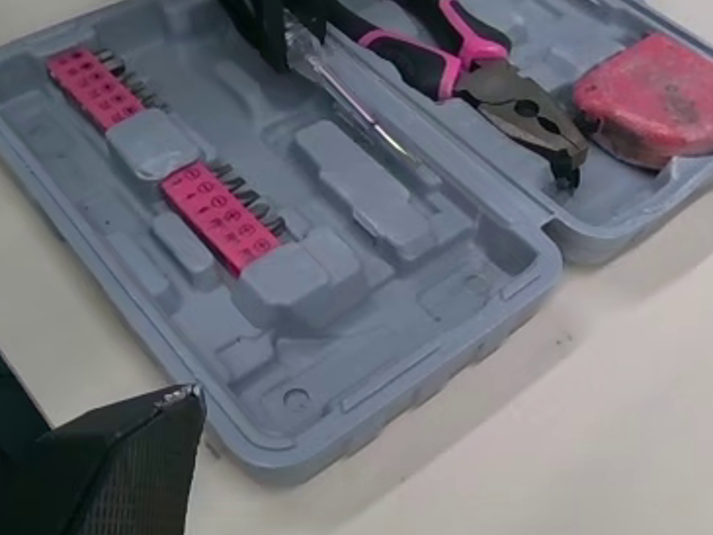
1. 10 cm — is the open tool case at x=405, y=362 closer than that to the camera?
no
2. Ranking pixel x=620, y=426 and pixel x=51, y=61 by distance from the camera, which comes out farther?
Pixel x=51, y=61, I'd say.
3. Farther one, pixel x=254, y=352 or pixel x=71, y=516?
I'd go with pixel x=254, y=352.
